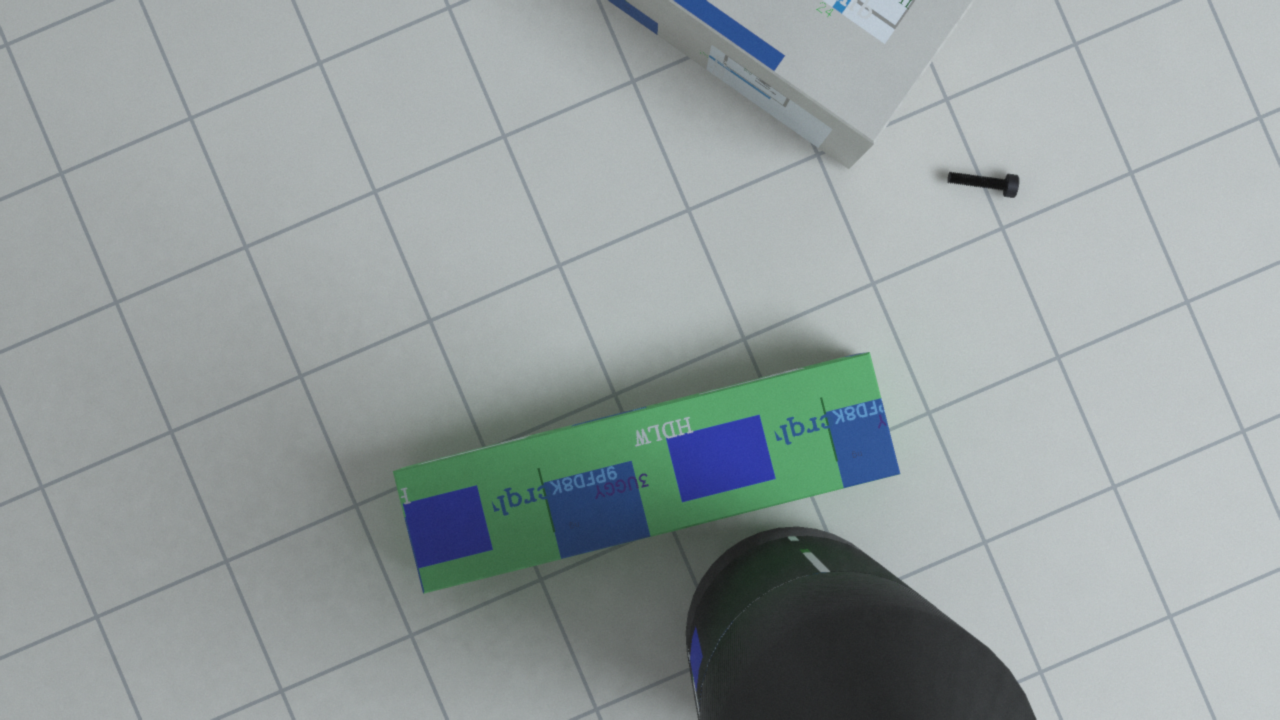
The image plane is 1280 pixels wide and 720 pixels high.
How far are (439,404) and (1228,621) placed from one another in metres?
0.331

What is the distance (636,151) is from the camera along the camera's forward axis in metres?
0.664

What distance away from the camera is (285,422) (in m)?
0.663

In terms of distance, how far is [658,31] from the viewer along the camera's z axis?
655 millimetres

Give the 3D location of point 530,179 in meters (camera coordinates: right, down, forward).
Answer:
(-0.044, -0.073, 0.664)

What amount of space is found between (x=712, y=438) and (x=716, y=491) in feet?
0.066

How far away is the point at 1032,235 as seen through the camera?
66.4cm

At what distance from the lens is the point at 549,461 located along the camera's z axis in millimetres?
625

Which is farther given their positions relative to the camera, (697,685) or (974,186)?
(974,186)

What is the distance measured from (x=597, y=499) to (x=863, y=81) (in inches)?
7.28

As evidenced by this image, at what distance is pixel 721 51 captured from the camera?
24.19 inches

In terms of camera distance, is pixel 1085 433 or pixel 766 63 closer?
pixel 766 63

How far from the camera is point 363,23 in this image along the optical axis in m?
0.665

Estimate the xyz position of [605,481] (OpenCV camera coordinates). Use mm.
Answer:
(-13, 46, 625)

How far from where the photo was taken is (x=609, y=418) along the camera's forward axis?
2.053 feet

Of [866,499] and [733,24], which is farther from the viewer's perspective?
[866,499]

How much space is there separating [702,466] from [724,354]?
0.058 m

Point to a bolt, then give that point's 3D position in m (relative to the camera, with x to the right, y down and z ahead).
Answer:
(987,182), at (0.139, -0.071, 0.657)
